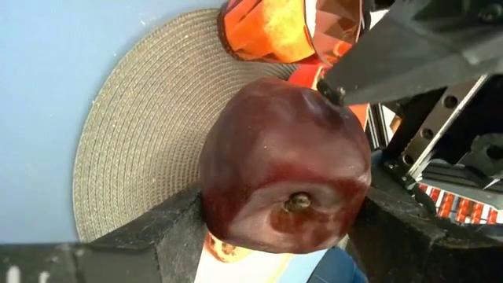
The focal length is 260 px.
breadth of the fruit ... 6 cm
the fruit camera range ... 7 cm
